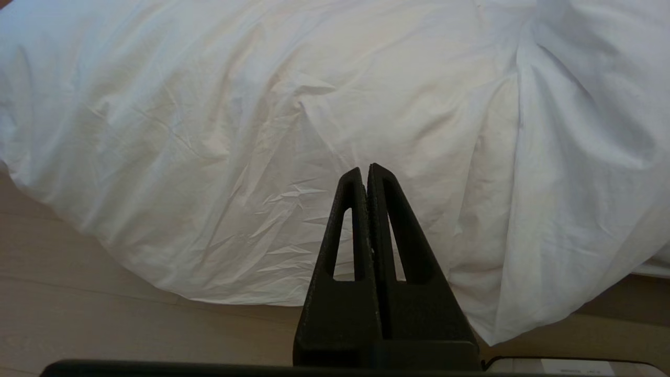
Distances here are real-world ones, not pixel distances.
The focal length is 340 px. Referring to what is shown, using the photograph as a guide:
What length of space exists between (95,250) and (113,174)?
0.612m

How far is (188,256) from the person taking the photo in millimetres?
541

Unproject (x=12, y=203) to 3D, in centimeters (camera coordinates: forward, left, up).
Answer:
(111.6, 107.9, -3.5)

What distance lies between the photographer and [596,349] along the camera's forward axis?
2.513 ft

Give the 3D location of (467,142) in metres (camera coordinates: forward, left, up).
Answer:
(0.407, -0.155, 0.060)

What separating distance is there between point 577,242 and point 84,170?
27.09 inches

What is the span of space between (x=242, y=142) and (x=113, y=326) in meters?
0.707

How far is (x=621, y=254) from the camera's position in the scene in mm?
366

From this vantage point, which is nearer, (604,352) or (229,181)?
(229,181)

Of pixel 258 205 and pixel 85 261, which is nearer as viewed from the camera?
pixel 258 205

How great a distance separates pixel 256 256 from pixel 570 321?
2.442 feet

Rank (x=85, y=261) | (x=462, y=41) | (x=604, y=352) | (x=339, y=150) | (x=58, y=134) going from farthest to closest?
(x=85, y=261) → (x=604, y=352) → (x=58, y=134) → (x=462, y=41) → (x=339, y=150)

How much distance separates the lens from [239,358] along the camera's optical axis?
808mm

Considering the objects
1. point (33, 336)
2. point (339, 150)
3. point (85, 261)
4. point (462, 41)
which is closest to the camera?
point (339, 150)

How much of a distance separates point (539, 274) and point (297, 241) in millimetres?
321

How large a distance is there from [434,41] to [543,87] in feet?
0.504

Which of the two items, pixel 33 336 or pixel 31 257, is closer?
pixel 33 336

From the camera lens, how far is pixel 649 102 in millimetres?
333

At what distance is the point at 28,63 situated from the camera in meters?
0.512

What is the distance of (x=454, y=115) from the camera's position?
1.341ft

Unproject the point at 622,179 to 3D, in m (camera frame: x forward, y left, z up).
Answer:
(0.341, -0.287, 0.014)

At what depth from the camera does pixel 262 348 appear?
81.2 centimetres

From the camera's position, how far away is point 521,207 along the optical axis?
1.324 ft
